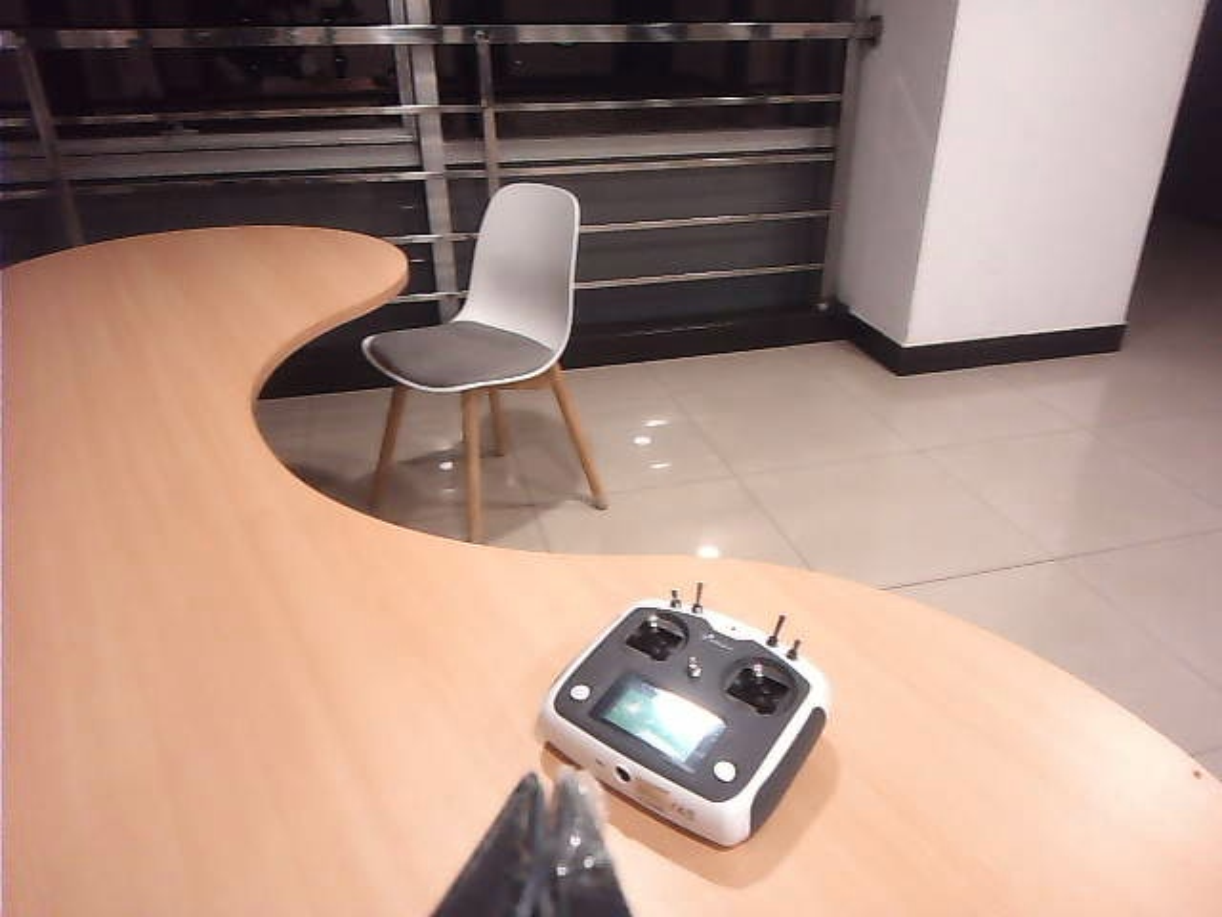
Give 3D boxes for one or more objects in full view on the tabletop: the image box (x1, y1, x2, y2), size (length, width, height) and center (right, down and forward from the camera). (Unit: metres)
- white remote controller: [540, 588, 831, 846]; [0.166, 0.146, 0.060]; [0.055, 0.181, 0.611] m

